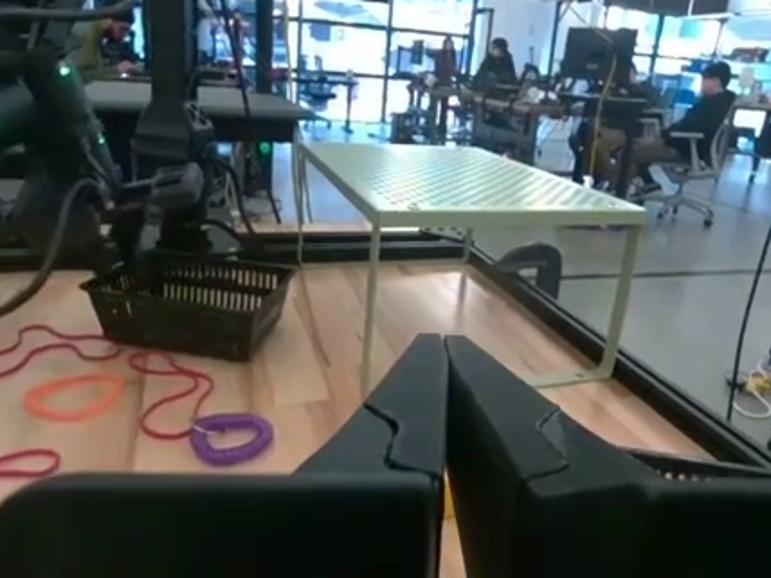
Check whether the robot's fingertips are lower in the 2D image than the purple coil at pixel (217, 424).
No.
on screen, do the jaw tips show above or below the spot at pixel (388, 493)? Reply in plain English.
The jaw tips appear above the spot at pixel (388, 493) in the photo.
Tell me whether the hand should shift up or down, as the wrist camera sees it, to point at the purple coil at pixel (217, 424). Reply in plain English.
For pointing at the purple coil at pixel (217, 424), the required shift in the wrist image is down.
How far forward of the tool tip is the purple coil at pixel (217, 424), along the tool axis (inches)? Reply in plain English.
Measured along the approach axis, the fingertips are short of the purple coil at pixel (217, 424) by 9.5 inches.
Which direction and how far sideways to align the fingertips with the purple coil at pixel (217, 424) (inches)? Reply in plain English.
The lateral offset of the purple coil at pixel (217, 424) from the gripper fingertips is 5.3 inches to the left.
